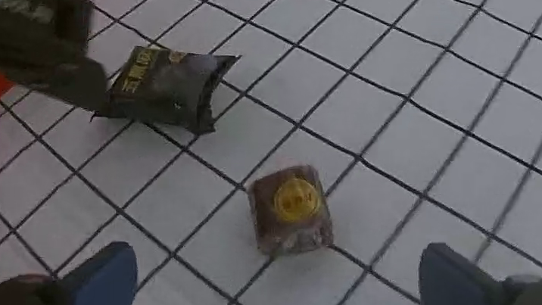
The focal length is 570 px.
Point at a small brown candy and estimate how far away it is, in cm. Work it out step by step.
Location: (291, 213)
Edge pixels: (282, 170), (298, 252)
Span in the image = √((298 - 282)² + (252 - 170)²) = 84 px
True span ≈ 3.7 cm
Depth = focal length × true span / span in the image = 570 × 3.7 / 84 = 25.1 cm
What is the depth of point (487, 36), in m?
0.327
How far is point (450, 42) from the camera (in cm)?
32.6
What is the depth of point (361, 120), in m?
0.294
